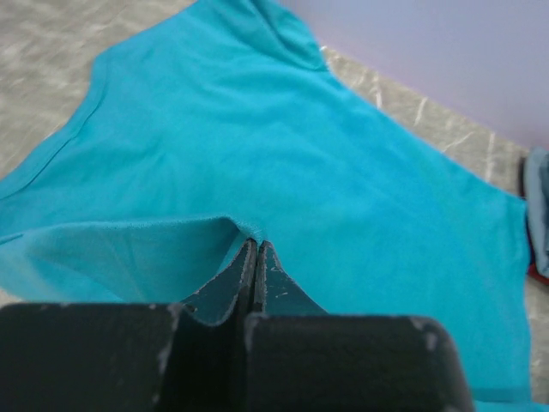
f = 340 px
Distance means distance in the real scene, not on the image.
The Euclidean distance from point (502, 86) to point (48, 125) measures 55.2 centimeters.
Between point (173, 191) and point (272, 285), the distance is 22.6 centimeters.
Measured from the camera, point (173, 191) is 29.8 centimeters away.
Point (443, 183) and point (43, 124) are 45.8 centimeters apart.
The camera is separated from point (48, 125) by 27.6 centimeters.
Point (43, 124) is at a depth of 27.4 centimeters.
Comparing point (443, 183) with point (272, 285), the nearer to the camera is point (272, 285).
